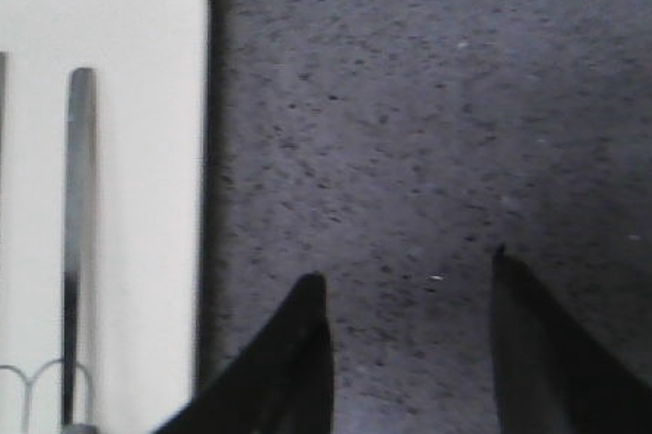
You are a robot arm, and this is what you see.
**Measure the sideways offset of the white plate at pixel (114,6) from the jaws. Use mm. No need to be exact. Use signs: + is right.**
-118

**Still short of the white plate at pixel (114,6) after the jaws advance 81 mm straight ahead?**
yes

